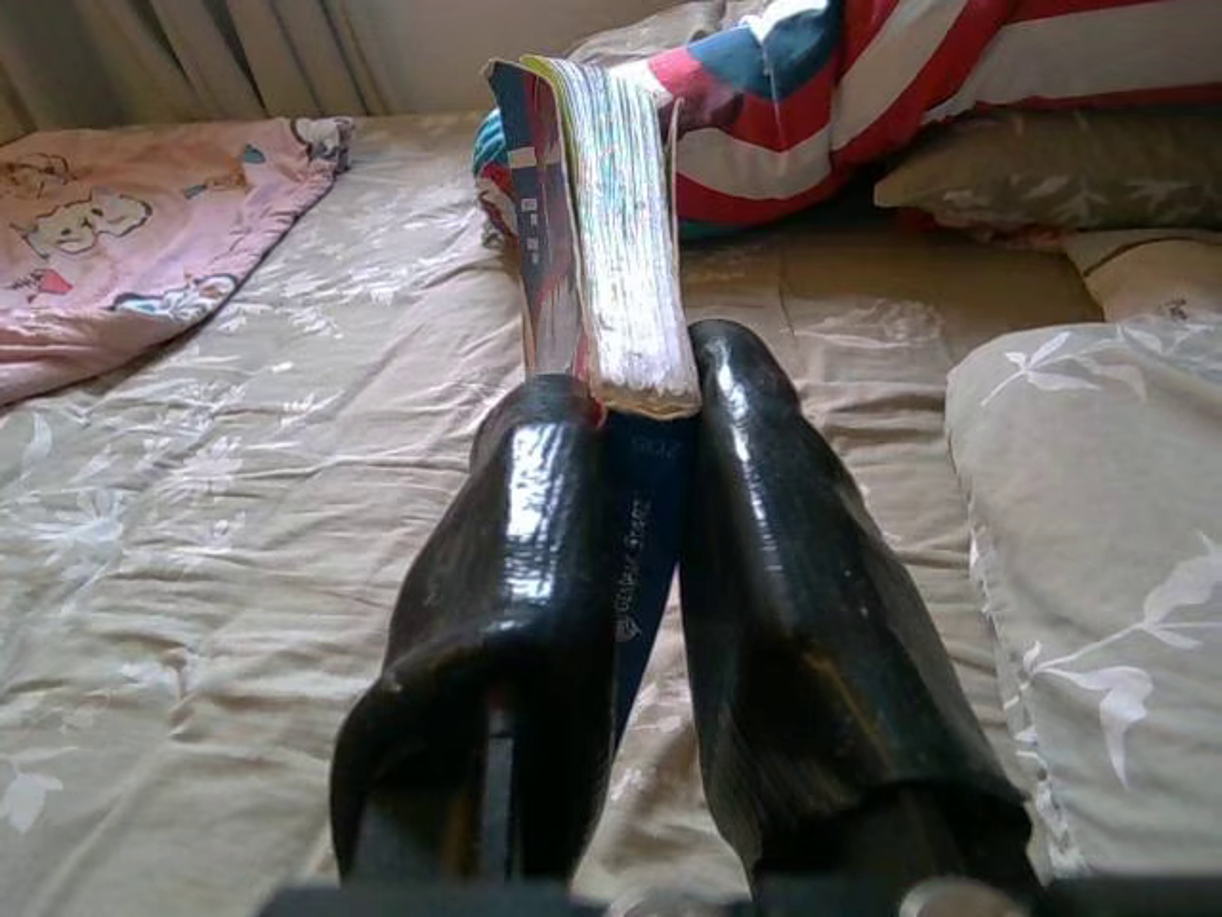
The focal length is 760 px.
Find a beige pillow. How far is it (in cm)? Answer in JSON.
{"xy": [1007, 170], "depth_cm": 73.5}
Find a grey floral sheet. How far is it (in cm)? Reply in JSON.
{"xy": [218, 507], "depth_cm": 65.8}
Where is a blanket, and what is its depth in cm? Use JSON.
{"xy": [134, 228], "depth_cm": 108.6}
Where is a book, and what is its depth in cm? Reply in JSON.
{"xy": [587, 134], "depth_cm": 11.1}
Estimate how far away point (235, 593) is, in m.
0.58
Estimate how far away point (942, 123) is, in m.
0.74
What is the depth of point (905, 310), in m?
0.75
